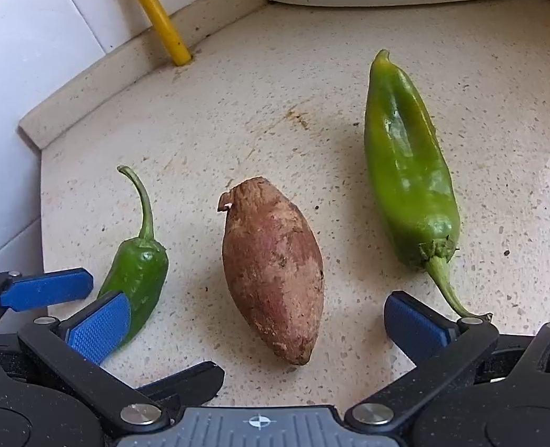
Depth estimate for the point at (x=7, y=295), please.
It's 6 in away.
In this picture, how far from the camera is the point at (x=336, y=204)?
Depth: 8 in.
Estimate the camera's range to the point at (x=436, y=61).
It's 10 in away.
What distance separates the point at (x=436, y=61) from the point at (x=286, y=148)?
Roughly 5 in.
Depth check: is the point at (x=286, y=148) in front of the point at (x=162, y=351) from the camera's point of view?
No
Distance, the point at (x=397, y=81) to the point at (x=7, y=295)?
It's about 9 in.
